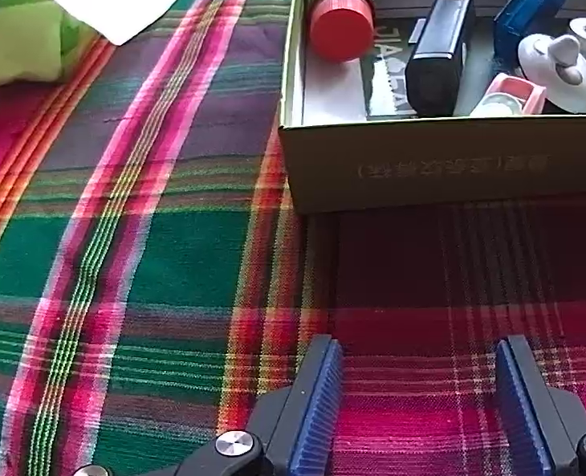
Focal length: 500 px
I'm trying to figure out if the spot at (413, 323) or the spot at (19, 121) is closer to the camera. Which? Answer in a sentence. The spot at (413, 323) is in front.
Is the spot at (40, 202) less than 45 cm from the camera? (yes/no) Yes
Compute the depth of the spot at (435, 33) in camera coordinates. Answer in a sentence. I'd say 17.4 cm.
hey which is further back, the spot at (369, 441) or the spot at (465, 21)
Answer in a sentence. The spot at (465, 21) is farther.
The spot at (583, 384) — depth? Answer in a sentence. I'd estimate 11.2 cm.
